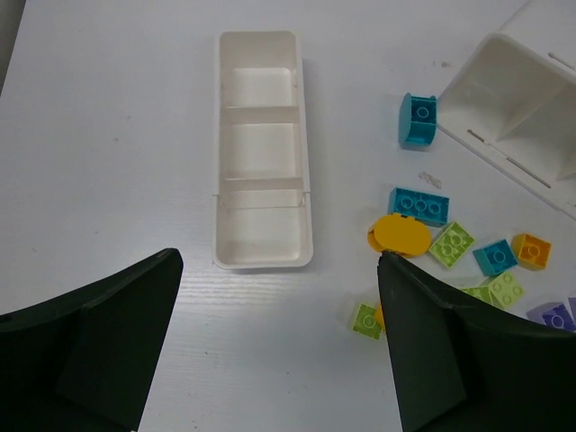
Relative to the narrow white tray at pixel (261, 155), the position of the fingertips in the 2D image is lower.
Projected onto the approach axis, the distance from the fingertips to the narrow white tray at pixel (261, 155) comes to 9.8 in.
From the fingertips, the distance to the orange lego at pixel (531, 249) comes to 15.0 in.
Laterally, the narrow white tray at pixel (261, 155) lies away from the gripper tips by 1.1 in to the left.
